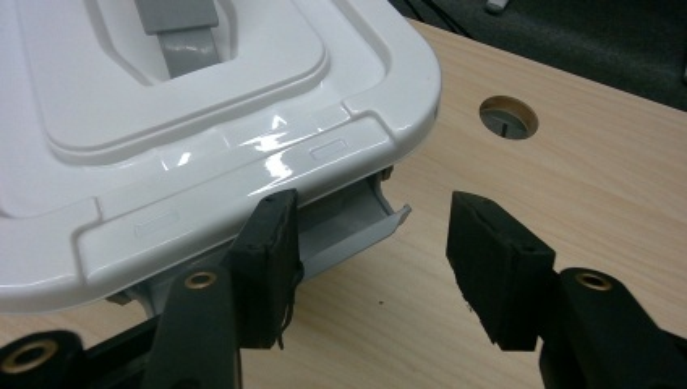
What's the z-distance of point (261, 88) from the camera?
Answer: Roughly 11.0 centimeters from the viewpoint.
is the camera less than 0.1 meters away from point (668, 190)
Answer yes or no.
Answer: no
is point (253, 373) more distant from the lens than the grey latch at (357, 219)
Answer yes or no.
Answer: yes
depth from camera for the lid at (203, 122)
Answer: 10.1 centimeters, roughly.
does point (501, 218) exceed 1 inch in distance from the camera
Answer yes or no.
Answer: yes
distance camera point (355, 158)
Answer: Somewhere near 9.5 centimeters.
